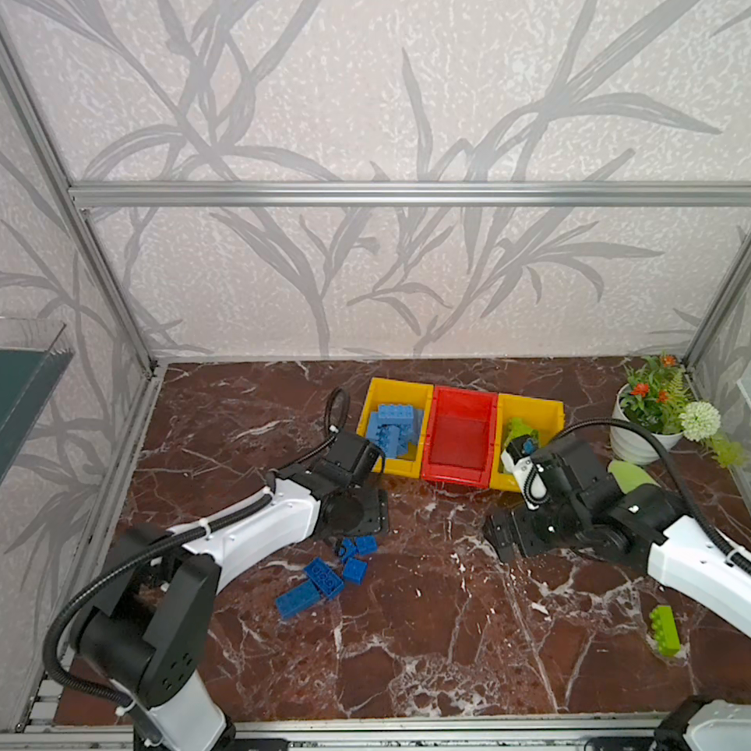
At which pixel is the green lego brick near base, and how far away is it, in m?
(664, 626), 0.842 m
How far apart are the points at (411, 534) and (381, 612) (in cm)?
14.1
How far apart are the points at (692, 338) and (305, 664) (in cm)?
100.9
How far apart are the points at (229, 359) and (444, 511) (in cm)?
58.5
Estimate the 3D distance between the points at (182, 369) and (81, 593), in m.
0.850
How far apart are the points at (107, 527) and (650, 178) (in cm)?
111.2
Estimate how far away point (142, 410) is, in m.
1.181
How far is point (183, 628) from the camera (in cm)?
45.9
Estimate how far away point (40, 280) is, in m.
0.922
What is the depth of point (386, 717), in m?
0.798
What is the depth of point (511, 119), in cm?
89.5
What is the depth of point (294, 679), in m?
0.825
